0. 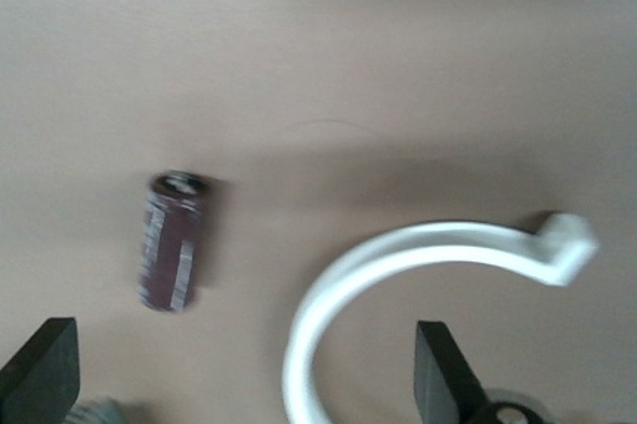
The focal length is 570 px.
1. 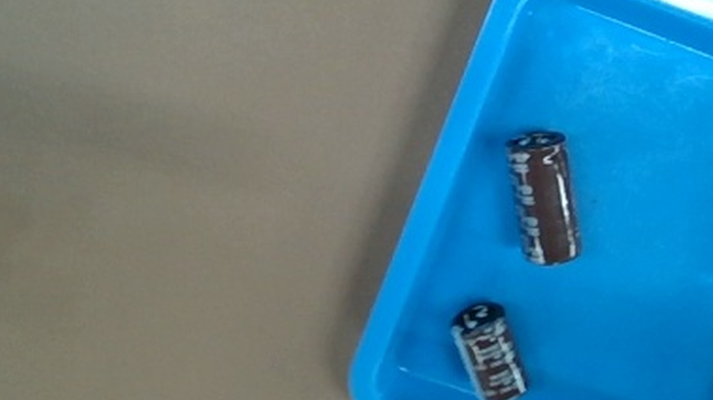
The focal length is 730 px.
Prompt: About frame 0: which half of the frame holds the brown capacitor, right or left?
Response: left

